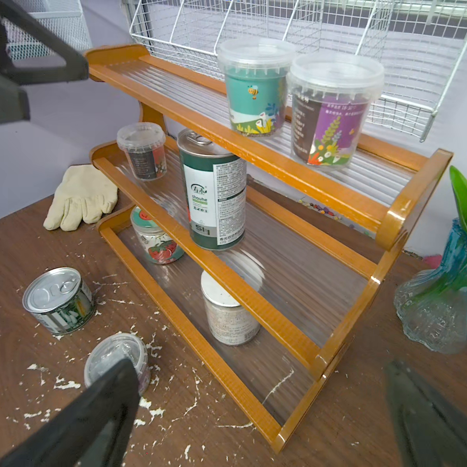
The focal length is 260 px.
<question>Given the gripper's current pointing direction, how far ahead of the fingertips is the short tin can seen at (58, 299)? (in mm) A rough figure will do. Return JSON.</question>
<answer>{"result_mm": 234}</answer>
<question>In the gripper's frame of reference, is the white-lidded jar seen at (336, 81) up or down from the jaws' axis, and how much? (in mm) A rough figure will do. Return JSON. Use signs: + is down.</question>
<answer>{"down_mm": -91}</answer>
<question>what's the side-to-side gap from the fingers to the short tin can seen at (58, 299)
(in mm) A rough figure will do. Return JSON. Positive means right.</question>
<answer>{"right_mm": -297}</answer>
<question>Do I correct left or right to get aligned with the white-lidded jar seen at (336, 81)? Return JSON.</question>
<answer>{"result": "right"}</answer>
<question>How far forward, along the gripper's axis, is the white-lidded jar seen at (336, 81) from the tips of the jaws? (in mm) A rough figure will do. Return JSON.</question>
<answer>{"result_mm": 129}</answer>
